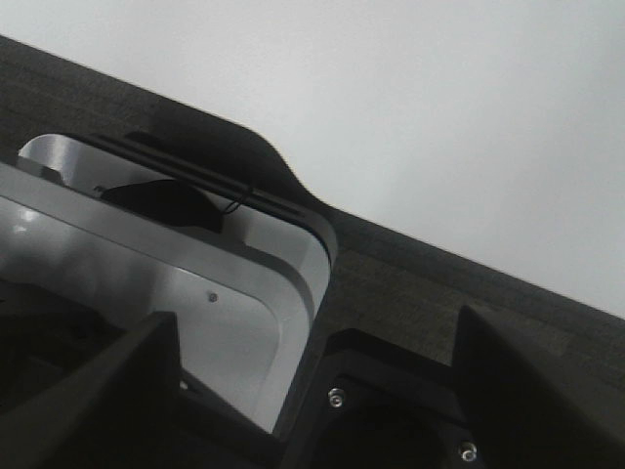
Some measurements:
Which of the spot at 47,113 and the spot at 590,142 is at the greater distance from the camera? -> the spot at 47,113
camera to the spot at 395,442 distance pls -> roughly 24 centimeters
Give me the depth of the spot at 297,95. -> roughly 26 centimeters
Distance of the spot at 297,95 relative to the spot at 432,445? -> roughly 19 centimeters
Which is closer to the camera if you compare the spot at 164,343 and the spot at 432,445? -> the spot at 164,343
